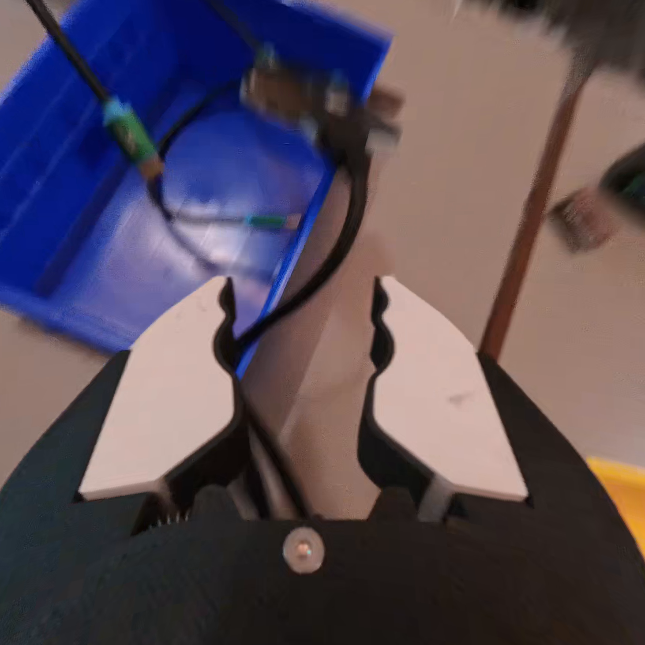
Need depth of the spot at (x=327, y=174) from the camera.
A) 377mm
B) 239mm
B
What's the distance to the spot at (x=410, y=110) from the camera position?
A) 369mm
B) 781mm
A
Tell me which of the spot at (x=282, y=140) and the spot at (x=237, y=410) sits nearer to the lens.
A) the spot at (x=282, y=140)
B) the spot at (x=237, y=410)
B
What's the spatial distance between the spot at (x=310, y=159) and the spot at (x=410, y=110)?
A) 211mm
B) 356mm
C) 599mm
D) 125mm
D
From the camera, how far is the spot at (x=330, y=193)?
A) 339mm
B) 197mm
A
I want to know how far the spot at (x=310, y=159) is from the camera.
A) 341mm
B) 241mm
A
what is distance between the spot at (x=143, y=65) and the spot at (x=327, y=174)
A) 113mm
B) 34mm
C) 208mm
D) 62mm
C
